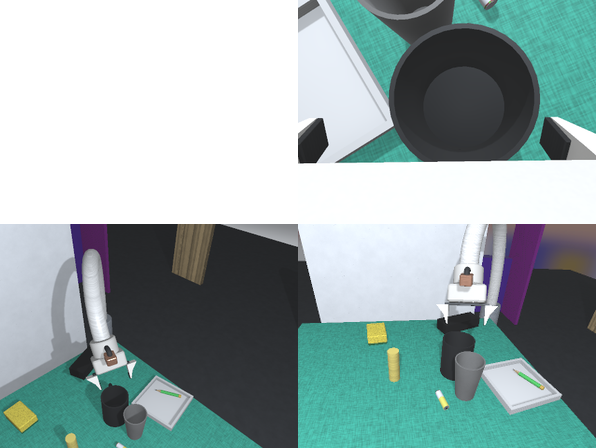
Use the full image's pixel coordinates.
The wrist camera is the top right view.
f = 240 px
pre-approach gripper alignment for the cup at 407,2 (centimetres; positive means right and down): (-2.5, -4.2)
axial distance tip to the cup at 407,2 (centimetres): 16.0
